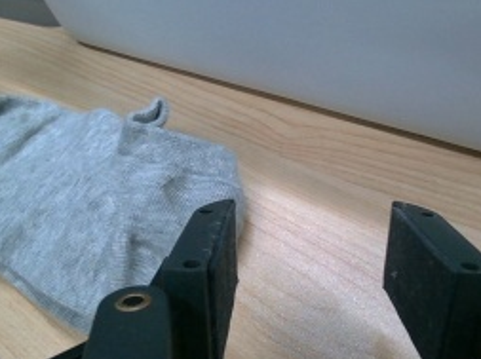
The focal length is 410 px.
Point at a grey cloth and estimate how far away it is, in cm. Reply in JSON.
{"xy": [65, 190], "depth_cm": 16.5}
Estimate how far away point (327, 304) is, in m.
0.13
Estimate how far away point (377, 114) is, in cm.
16.4
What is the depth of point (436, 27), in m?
0.12
